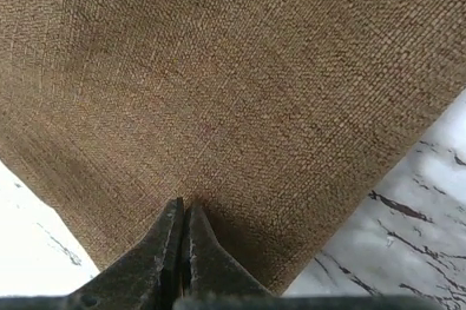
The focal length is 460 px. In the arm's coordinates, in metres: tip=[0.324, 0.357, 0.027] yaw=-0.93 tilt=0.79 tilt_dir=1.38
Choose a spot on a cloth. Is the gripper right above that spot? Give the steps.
Cloth: pixel (237, 40)
Spot straight below the gripper: (189, 214)
Offset right in the image ≈ 0.019 m
Offset up in the image ≈ 0.056 m
Image right, in the arm's axes = (cos(yaw), sin(yaw)) = (cos(-0.93), sin(-0.93)) = (0.598, -0.802)
Image up, in the arm's axes = (-sin(yaw), cos(yaw)) = (0.802, 0.598)
Move = offset right × image right + offset up × image up = 0.019 × (0.598, -0.802) + 0.056 × (0.802, 0.598) = (0.056, 0.018) m
Target = tip + move = (0.324, 0.357) + (0.056, 0.018) = (0.380, 0.375) m
Length of the move = √(0.056² + 0.018²) = 0.059 m
Lined up (within 0.02 m)? 0.059 ≥ 0.02, so no
